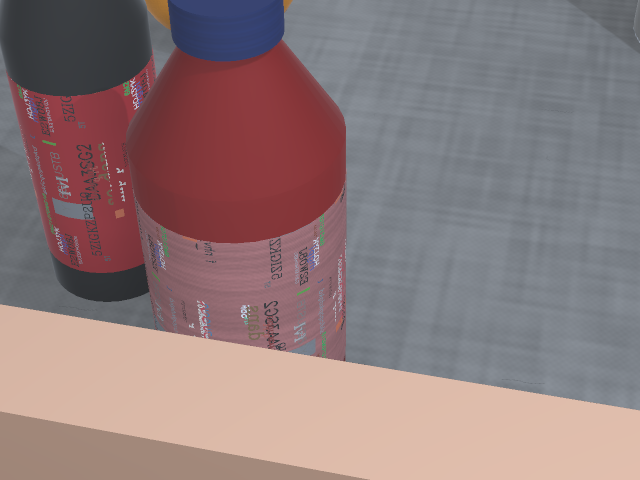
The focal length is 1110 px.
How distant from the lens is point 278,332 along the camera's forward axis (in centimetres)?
33.0

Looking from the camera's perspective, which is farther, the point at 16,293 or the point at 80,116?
the point at 16,293

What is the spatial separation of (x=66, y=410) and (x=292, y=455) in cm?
3.4

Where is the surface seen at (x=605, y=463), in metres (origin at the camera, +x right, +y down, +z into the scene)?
(0.039, 0.030, 0.151)

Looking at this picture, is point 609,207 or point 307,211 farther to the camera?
point 609,207

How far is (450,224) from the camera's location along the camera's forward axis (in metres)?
0.444

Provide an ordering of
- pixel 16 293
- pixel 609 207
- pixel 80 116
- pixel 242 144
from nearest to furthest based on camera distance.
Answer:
pixel 242 144, pixel 80 116, pixel 16 293, pixel 609 207

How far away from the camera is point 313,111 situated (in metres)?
0.302

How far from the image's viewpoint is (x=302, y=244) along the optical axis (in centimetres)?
31.2

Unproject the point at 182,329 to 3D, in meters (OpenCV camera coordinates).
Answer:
(-0.041, 0.027, 0.335)

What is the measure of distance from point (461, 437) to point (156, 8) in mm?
400

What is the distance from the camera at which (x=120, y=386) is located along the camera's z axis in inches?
6.38

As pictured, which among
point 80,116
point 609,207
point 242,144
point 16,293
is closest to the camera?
point 242,144

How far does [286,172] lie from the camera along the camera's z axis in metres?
0.296

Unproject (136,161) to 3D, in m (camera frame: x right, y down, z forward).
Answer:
(-0.050, -0.022, 0.305)

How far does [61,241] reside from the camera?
39.9 cm

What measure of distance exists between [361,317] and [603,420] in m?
0.252

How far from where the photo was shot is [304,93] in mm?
300

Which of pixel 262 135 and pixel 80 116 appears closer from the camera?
pixel 262 135

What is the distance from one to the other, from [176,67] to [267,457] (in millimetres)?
164

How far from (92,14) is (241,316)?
0.342 ft

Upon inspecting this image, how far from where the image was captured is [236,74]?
288 millimetres

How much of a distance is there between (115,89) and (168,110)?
0.221ft
